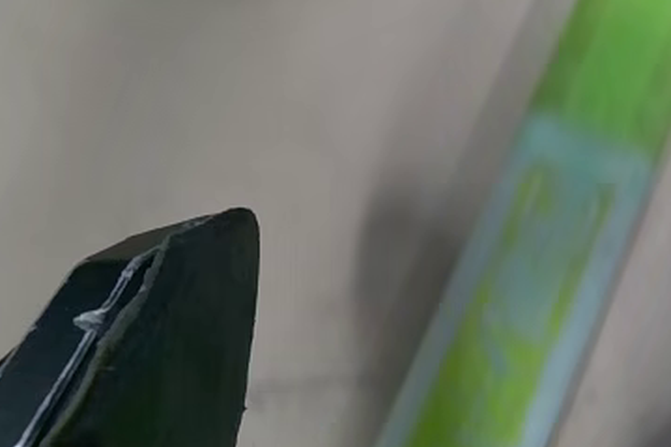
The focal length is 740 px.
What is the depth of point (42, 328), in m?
0.064
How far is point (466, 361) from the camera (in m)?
0.116
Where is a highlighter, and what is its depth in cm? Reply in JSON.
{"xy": [542, 283], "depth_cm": 11.8}
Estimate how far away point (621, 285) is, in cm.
12.0
